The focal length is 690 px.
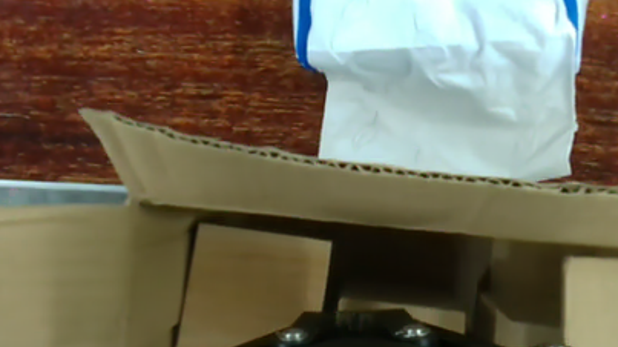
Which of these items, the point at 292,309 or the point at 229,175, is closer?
the point at 229,175

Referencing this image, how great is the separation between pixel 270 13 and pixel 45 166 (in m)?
0.152

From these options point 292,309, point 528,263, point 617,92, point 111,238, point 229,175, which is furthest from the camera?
point 617,92

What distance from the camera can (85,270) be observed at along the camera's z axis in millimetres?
235

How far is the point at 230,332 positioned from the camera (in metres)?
0.319

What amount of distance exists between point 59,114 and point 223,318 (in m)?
0.161

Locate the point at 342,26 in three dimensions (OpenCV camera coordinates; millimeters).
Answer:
(17, -73, 341)

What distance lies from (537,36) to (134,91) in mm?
220

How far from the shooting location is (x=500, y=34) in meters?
0.329

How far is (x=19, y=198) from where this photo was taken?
38.1cm

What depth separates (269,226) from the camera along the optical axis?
12.91 inches

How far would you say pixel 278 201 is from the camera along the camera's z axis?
22.9 cm

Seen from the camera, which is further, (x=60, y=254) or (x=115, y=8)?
(x=115, y=8)

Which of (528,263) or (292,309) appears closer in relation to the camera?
(292,309)

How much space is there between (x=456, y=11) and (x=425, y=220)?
0.144 m

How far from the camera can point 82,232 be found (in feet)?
0.765

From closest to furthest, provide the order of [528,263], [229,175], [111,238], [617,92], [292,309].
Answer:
[229,175] → [111,238] → [292,309] → [528,263] → [617,92]

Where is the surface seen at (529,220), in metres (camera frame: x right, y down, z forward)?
(0.069, 0.015, 0.213)

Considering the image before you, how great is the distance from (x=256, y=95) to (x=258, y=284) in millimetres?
118

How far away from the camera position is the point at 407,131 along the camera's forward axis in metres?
0.381

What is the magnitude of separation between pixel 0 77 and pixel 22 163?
0.050 m

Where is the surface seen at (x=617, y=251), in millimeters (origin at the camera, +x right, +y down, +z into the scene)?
(106, 27, 235)

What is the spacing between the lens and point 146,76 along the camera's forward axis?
39.5 centimetres
